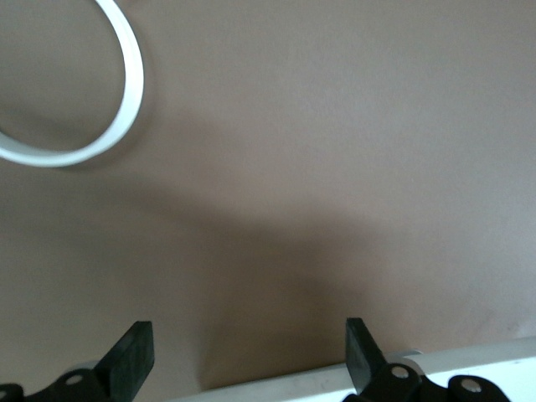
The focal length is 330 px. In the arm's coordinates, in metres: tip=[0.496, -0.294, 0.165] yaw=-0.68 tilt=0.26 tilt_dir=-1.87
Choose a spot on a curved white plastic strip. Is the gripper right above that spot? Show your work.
Curved white plastic strip: at (120, 129)
Where the gripper would land: (242, 211)
Offset right in the picture ≈ -0.102 m
Offset up in the picture ≈ 0.085 m
Picture right, in the arm's axes = (cos(yaw), sin(yaw)) = (cos(-0.68), sin(-0.68)) = (0.778, -0.629)
Picture up, in the arm's axes = (-sin(yaw), cos(yaw)) = (0.629, 0.778)
Move = offset right * picture right + offset up * picture up = -0.102 * (0.778, -0.629) + 0.085 * (0.629, 0.778) = (-0.026, 0.130) m
New position = tip + move = (0.496, -0.294) + (-0.026, 0.130) = (0.470, -0.164) m
Length of the move = sqrt((-0.026)^2 + 0.130^2) = 0.133 m
Lined up (within 0.02 m)? 0.133 >= 0.02, so no
